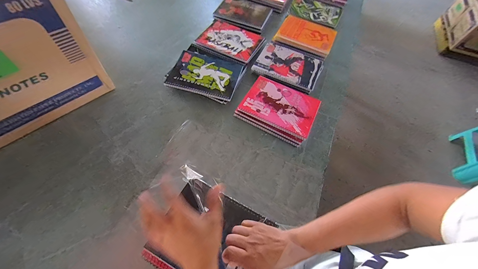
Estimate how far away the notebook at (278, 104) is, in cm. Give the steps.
Endpoints: (247, 92), (313, 122)
True size ≈ 20.3 cm
Size in pixels = sqrt((313 - 247)^2 + (122 - 92)^2) = 72 px
Focal length ≈ 210 px
Depth = focal length * true size / size in pixels = 210 * 20.3 / 72 = 59.2 cm
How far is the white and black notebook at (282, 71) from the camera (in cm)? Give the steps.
Endpoints: (258, 55), (318, 78)
True size ≈ 20.9 cm
Size in pixels = sqrt((318 - 258)^2 + (78 - 55)^2) = 64 px
Depth = focal length * true size / size in pixels = 210 * 20.9 / 64 = 68.6 cm
